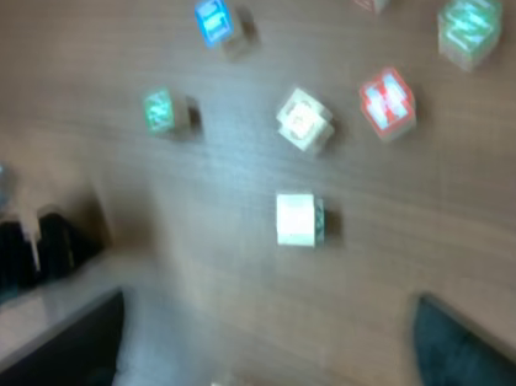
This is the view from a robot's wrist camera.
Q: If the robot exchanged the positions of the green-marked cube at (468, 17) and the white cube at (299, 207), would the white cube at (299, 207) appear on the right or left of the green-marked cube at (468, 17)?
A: Right
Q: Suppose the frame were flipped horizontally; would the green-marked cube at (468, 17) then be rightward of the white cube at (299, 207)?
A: No
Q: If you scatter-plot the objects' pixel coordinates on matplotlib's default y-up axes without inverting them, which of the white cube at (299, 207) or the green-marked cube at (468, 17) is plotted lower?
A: The green-marked cube
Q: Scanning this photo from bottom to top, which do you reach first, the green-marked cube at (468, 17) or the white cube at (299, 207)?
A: The white cube
